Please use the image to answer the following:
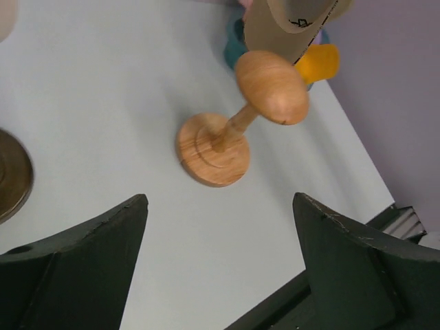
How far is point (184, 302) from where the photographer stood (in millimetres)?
411

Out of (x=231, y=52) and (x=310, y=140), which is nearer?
(x=231, y=52)

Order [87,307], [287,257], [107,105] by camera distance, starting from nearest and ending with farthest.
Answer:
[87,307], [107,105], [287,257]

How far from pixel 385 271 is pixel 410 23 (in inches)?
33.84

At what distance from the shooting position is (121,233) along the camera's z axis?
0.366 feet

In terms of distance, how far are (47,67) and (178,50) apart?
0.866 feet

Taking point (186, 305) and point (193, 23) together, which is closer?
point (186, 305)

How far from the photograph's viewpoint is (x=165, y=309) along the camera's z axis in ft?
1.295

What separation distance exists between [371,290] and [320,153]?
2.174 feet

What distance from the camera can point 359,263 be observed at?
0.078 metres

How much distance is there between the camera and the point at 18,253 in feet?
0.234

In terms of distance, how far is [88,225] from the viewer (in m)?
0.098

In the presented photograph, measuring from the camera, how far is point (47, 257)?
66 mm

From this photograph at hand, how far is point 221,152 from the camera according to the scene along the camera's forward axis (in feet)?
1.708

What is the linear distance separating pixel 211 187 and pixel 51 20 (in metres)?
0.421

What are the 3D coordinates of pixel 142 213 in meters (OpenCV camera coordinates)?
(-0.042, 0.024, 0.140)

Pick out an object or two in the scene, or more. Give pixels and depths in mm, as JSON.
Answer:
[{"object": "wooden stand", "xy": [227, 131], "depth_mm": 475}]

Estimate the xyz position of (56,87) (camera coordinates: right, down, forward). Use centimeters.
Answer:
(-27.6, -13.2, 44.1)
